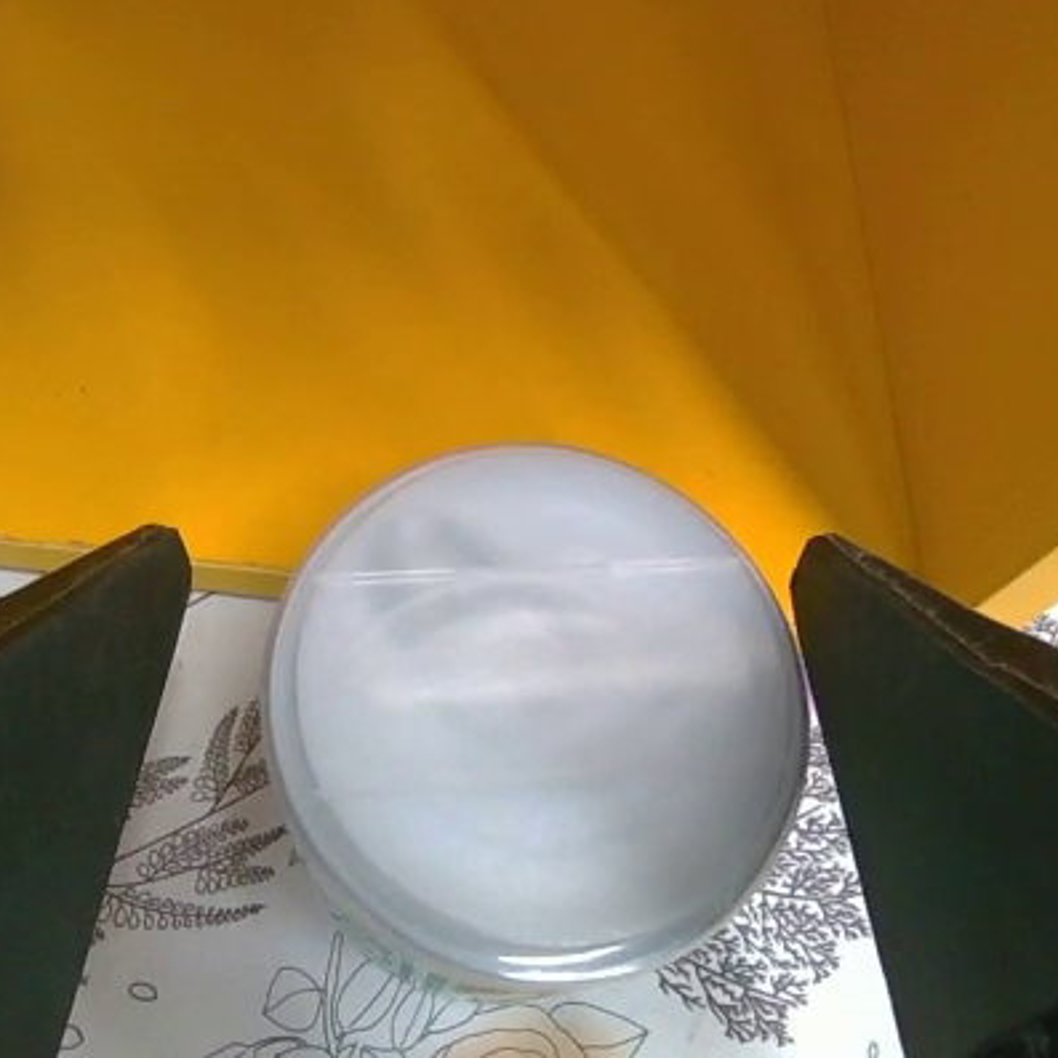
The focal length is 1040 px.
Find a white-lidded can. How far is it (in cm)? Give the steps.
Position in the image: (539, 699)
Opposite edges: (536, 446), (536, 990)
Size in the image = 990 - 446 = 544 px
Real size ≈ 6.6 cm
Distance from the camera = focal length × real size / size in the image = 1040 × 6.6 / 544 = 12.6 cm
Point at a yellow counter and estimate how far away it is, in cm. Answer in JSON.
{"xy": [313, 179], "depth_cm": 24.4}
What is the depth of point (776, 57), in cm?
28.6
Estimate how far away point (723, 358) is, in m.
0.229
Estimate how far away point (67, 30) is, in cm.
26.3
